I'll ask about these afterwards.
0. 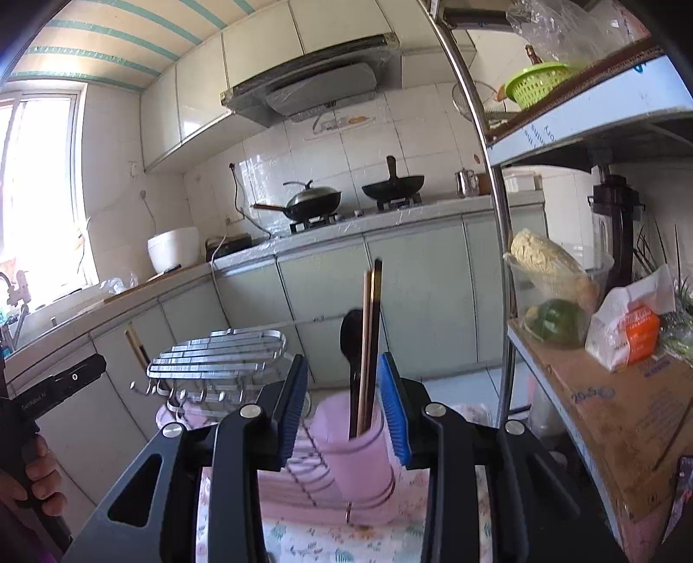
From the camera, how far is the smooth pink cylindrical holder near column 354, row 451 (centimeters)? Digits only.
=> 17.7
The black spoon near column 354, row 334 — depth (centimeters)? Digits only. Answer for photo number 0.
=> 21.9
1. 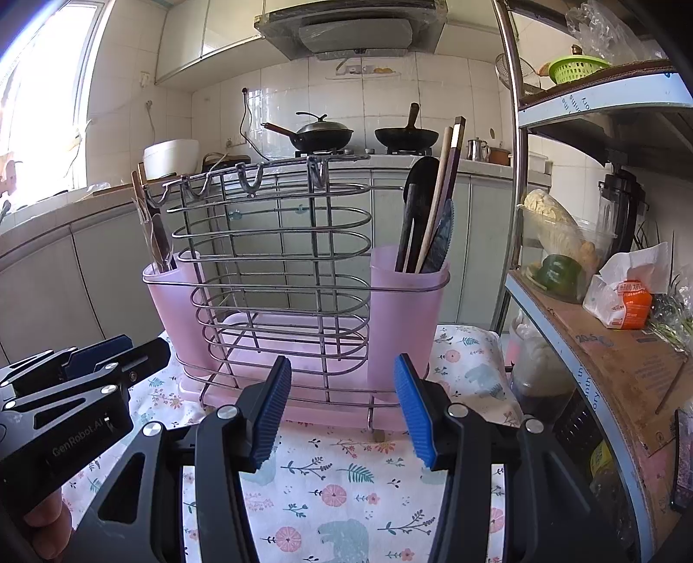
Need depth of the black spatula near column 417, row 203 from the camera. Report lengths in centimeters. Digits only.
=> 19.6
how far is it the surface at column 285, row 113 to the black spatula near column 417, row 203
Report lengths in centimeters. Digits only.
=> 158.7
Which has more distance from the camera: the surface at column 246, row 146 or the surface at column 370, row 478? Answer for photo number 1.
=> surface at column 246, row 146
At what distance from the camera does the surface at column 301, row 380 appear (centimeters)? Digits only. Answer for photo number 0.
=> 10.7
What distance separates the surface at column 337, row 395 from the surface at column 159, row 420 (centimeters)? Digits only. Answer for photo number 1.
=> 21.3
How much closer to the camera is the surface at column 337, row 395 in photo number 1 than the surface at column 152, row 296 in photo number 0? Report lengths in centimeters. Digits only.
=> 58.9
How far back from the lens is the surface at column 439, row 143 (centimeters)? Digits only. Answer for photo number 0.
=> 127.6
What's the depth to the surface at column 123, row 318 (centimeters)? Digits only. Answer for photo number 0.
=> 67.7
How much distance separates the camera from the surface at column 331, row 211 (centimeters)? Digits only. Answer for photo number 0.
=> 130.1
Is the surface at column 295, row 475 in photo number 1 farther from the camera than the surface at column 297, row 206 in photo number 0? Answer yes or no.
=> No.
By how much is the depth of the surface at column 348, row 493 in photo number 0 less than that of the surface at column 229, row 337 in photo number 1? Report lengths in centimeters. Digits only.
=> 10.0
